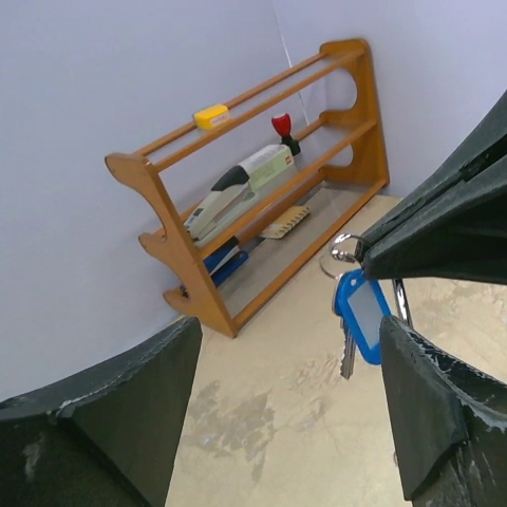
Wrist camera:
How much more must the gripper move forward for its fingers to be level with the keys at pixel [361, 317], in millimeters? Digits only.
13
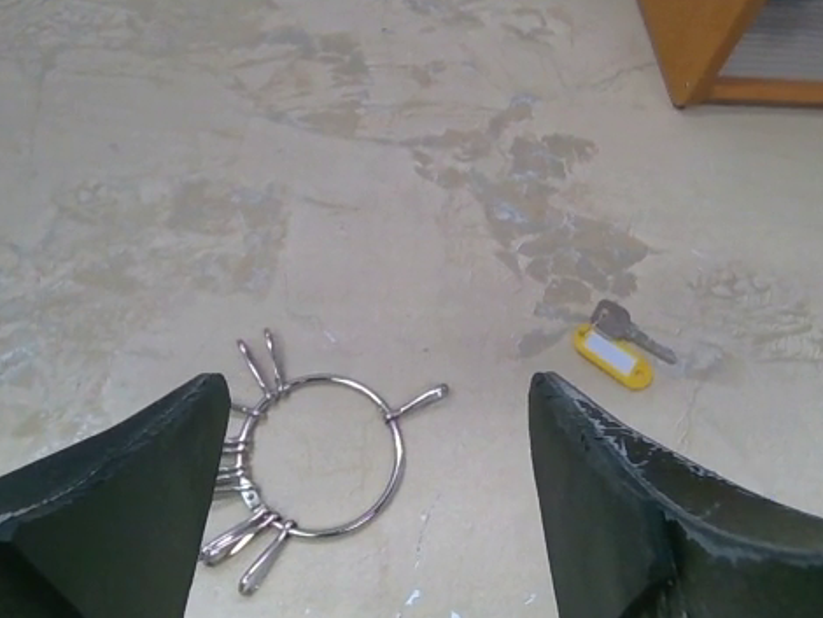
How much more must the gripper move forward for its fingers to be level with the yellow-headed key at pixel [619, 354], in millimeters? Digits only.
145
